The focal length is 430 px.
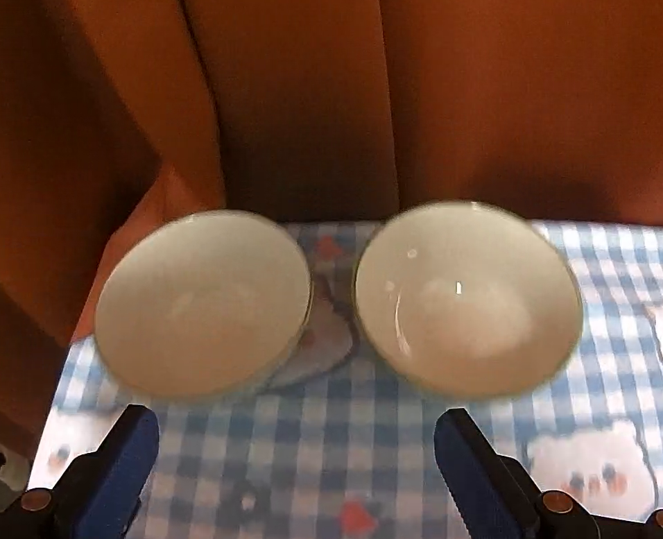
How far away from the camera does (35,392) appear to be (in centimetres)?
45.9

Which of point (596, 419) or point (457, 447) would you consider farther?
point (596, 419)

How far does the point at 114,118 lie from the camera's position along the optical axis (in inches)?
12.48

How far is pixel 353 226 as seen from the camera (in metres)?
0.328

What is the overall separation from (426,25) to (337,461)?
0.804 ft

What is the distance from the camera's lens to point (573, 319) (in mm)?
196

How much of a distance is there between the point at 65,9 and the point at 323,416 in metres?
0.332

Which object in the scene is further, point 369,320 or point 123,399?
point 123,399

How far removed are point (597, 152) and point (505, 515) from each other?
0.946ft

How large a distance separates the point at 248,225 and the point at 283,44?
0.107 m

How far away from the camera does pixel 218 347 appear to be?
0.239 m

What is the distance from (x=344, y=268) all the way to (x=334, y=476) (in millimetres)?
146

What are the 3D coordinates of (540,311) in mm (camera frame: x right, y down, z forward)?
(119, 22, 221)

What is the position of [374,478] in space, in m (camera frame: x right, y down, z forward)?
(0.025, 0.115, 0.217)

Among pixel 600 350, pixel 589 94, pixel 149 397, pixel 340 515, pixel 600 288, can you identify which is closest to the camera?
pixel 149 397

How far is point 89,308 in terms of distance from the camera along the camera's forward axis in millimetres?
295

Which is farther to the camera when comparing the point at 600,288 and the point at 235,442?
the point at 600,288

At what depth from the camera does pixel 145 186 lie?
0.388 meters

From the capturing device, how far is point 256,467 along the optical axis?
0.733 ft

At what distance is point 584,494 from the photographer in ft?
0.639

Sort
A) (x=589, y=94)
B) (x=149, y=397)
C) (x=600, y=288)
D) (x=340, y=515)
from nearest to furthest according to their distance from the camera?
1. (x=149, y=397)
2. (x=340, y=515)
3. (x=589, y=94)
4. (x=600, y=288)

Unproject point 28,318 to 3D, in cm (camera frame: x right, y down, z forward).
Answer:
(-28.5, 4.1, 32.9)

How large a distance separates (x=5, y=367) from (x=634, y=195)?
692 millimetres
